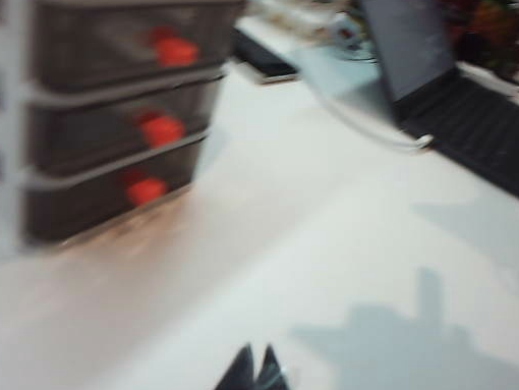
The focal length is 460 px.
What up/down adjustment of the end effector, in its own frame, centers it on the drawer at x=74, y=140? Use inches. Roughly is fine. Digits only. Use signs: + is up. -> -1
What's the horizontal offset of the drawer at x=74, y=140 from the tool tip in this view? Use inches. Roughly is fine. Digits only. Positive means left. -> 5
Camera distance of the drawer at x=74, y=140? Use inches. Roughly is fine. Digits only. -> 10
